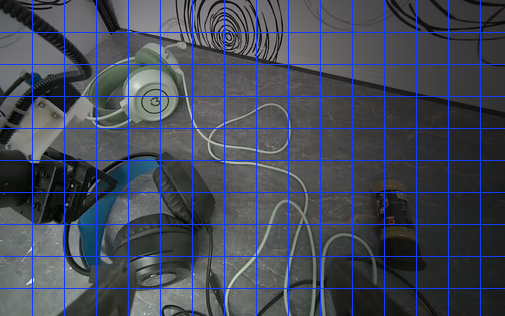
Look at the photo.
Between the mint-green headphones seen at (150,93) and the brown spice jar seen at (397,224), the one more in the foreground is the brown spice jar.
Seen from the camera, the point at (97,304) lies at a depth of 65 millimeters.
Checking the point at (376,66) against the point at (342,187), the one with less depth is the point at (342,187).
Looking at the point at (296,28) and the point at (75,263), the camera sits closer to the point at (75,263).
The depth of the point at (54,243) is 297 millimeters.
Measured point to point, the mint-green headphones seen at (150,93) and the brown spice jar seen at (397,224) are 429 millimeters apart.
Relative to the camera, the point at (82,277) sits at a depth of 276 millimeters.
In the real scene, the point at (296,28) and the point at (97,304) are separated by 554 millimeters, point to point.
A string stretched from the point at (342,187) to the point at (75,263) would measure 411 millimeters.
